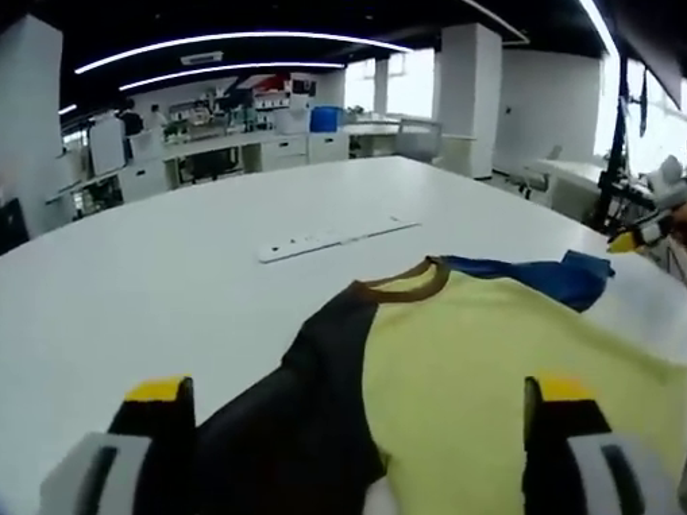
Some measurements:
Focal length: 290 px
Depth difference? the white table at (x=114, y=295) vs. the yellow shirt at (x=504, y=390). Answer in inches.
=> 4.7 inches
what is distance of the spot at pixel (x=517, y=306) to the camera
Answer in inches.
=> 11.6 inches
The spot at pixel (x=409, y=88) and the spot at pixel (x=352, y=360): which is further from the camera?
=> the spot at pixel (x=409, y=88)
